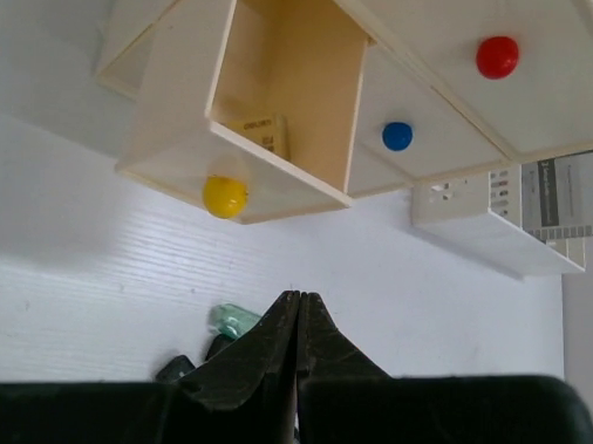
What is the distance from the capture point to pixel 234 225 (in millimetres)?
343

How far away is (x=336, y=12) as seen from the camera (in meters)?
0.23

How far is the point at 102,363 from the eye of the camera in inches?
10.39

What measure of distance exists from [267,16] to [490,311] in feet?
1.66

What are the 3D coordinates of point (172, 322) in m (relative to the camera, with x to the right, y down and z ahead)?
(-0.080, 0.066, 0.297)

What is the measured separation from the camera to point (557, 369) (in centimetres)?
76.3

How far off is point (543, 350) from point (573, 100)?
2.050 feet

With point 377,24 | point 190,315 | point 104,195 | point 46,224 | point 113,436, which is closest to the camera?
point 113,436

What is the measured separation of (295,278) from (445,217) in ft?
0.64

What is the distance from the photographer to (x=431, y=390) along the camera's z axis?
3.2 centimetres

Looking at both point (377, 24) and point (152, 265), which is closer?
point (377, 24)

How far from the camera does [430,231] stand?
525mm

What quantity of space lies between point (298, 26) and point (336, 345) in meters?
0.21

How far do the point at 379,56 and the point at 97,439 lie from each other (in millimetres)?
227

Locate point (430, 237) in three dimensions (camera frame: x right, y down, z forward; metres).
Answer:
(0.157, 0.018, 0.529)

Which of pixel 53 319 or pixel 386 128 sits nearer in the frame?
pixel 53 319

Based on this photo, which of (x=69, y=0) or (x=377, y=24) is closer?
(x=377, y=24)

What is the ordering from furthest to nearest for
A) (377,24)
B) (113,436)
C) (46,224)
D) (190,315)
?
(190,315)
(46,224)
(377,24)
(113,436)

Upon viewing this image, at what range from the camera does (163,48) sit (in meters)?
0.20

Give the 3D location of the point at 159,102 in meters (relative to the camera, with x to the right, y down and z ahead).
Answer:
(-0.054, -0.047, 0.187)

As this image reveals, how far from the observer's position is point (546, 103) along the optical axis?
0.803ft

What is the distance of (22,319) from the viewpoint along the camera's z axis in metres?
0.24

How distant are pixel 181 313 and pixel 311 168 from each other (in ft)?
0.49
